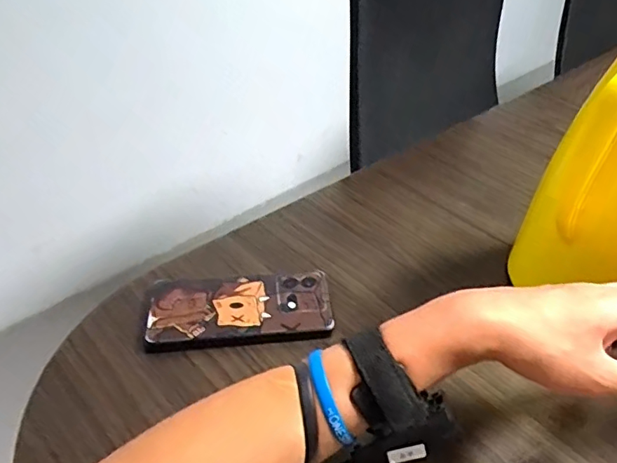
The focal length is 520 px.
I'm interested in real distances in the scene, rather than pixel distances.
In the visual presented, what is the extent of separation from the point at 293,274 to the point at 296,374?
0.214m

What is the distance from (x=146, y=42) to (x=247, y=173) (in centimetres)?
67.0

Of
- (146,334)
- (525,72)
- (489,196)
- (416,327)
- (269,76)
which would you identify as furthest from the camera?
(269,76)

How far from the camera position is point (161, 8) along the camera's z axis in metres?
1.140

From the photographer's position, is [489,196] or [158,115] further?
[158,115]

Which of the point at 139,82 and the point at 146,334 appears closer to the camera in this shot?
the point at 146,334

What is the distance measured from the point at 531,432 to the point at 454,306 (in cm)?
16.8

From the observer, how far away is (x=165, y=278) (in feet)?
1.635

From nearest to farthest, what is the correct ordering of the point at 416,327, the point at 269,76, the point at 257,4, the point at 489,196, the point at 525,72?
the point at 416,327 → the point at 489,196 → the point at 525,72 → the point at 257,4 → the point at 269,76

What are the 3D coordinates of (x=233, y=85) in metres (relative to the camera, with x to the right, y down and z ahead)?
(-0.219, -0.429, 1.548)

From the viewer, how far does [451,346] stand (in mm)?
294

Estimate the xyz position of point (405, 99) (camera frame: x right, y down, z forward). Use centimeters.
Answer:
(15.2, -20.5, 79.9)

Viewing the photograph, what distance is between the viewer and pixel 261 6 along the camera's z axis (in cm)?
140.9

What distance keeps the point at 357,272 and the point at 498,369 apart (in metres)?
0.170

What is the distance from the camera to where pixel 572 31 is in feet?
3.904

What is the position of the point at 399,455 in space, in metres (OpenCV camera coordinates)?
(0.058, 0.142, 0.325)

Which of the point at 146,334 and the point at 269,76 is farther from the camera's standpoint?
the point at 269,76

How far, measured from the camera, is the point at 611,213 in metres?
0.412

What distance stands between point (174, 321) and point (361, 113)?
16.29 inches

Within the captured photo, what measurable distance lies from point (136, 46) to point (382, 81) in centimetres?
66.7

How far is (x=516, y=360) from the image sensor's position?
298mm

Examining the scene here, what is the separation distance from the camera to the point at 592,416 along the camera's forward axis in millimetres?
409

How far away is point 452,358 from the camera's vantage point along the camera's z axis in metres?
0.298
